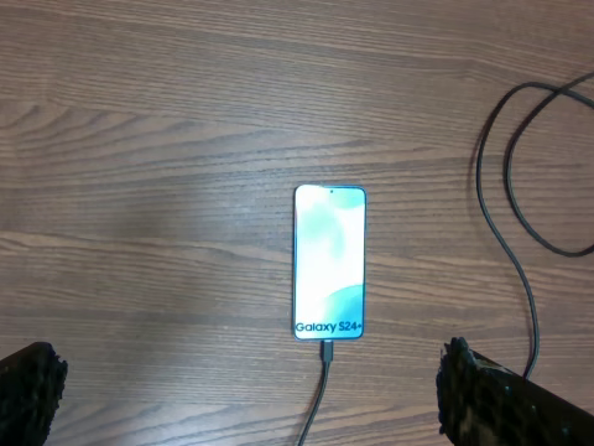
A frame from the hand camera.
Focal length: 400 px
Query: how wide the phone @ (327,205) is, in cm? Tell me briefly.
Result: Maybe 7.3 centimeters.
